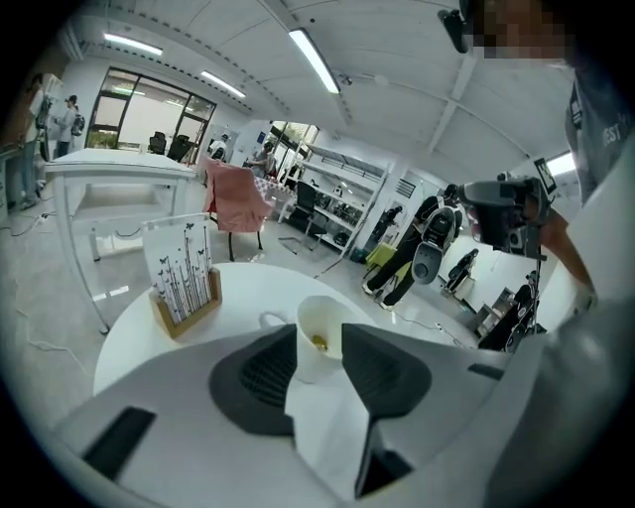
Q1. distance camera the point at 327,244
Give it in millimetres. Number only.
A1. 3131

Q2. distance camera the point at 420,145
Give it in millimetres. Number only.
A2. 2269

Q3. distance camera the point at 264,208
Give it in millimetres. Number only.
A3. 1400

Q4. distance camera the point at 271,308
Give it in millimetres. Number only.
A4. 267

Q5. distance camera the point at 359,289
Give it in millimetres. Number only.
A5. 1955

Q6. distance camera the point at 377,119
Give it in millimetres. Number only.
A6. 2231

